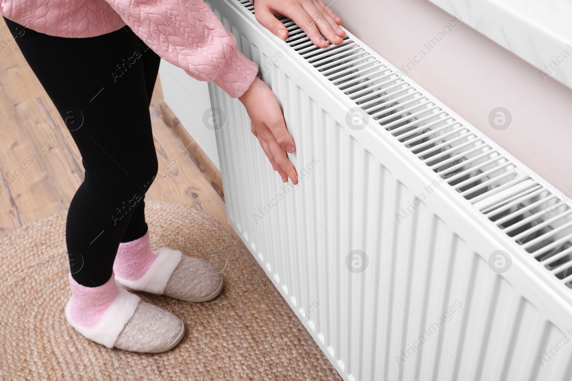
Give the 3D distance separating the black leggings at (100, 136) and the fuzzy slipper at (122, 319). About 0.47 m.
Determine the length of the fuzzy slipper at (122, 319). About 0.24 m.
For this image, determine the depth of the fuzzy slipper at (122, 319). About 1.70 m.
